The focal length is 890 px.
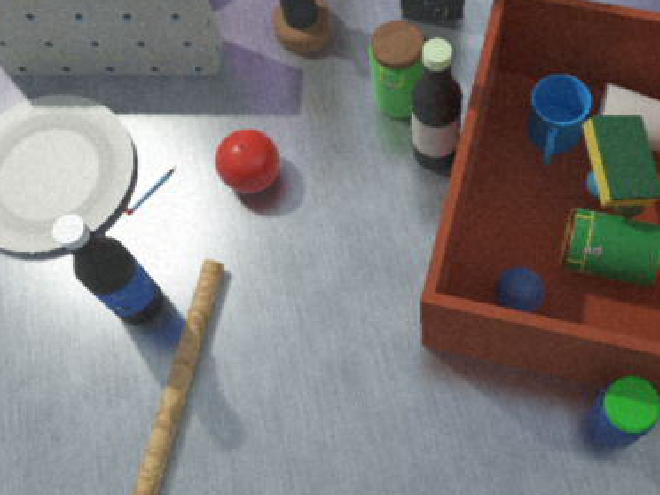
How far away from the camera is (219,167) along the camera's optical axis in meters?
1.097

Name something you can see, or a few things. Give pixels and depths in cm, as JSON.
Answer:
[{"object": "can", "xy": [612, 247], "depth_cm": 98.8}, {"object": "ball", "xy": [518, 290], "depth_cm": 99.9}]

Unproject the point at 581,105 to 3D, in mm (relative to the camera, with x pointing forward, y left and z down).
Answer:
(1090, -316, -178)

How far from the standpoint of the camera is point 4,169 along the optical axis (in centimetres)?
118.6

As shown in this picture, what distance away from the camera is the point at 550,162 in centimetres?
111.1

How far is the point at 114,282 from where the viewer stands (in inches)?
38.10

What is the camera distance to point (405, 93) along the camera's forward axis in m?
1.097

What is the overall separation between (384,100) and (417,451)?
1.416 ft

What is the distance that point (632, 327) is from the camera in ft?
3.364

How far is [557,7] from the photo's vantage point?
3.309 ft

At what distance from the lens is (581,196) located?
109.0cm

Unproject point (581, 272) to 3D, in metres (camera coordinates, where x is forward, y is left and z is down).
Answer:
(1.023, -0.293, 0.029)
